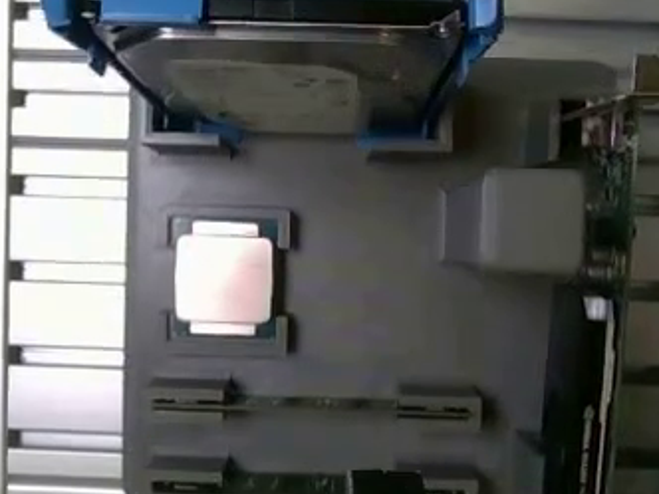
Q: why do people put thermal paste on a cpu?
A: to help heat move into the cooler
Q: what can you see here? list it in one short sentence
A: there's a grey holder with a processor chip, a hard drive in a bracket, a couple of ram sticks and a circuit board on the right.
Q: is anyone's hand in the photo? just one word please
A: no
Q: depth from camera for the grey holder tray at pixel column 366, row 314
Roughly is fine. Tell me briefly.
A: Estimated at 35 cm.
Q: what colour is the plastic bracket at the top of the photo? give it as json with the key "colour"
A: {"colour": "blue"}
